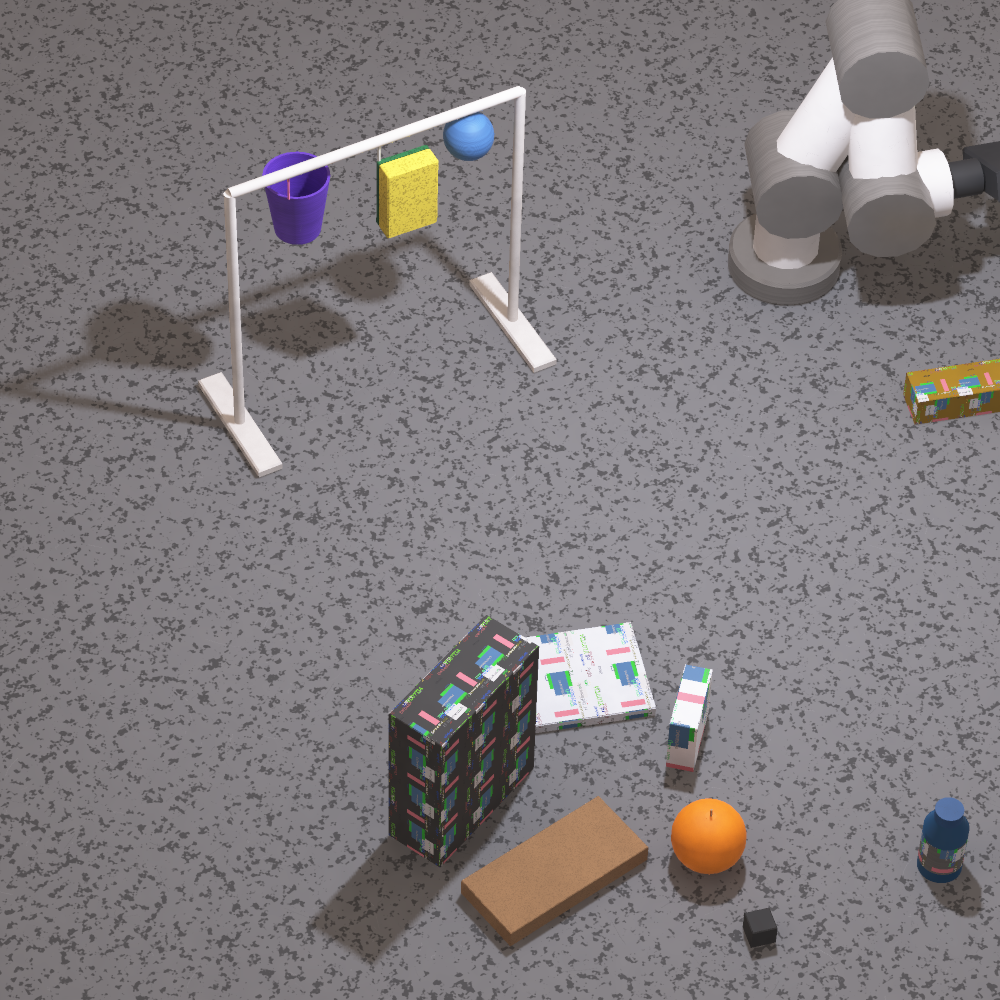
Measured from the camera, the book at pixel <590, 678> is 13.4 feet away.
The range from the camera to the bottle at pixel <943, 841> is 12.8 feet.
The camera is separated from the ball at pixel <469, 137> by 13.6 feet.
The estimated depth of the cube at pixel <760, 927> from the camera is 12.7 feet.
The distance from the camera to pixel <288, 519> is 13.9 feet.
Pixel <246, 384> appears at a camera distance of 14.4 feet.
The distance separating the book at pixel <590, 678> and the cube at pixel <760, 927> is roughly 1.2 feet.
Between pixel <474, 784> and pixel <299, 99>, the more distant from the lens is pixel <299, 99>.
